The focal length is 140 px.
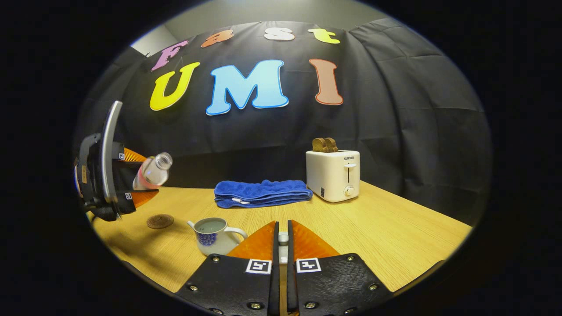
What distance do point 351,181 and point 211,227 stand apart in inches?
15.06

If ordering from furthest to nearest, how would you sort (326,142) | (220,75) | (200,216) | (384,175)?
(384,175), (220,75), (326,142), (200,216)

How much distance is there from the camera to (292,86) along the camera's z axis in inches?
22.50

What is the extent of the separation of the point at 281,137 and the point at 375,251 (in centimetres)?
55.9

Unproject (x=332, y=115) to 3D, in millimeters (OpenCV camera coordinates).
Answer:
(241, -250, 614)

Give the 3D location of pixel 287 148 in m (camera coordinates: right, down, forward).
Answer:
(0.025, -0.066, 0.611)

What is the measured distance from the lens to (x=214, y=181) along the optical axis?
0.603 meters

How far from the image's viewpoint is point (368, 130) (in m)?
0.610

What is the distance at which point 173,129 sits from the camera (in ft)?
1.769

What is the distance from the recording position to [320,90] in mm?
591

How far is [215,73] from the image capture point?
0.528 metres

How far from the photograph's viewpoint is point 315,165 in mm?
484

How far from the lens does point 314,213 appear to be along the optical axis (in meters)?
0.347

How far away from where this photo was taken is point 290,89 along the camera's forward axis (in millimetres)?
572

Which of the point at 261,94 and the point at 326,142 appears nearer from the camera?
the point at 326,142

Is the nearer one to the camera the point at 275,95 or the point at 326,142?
the point at 326,142

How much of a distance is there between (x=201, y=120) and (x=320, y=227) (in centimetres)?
66.3

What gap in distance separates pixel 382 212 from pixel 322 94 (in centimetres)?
61.4

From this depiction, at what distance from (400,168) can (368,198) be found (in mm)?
380

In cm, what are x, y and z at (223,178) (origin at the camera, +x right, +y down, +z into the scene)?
(-27.1, 8.8, 60.4)

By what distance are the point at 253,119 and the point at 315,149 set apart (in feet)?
0.981

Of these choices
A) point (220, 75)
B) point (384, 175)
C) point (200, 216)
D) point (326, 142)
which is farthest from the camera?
point (384, 175)

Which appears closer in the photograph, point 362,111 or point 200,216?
point 200,216
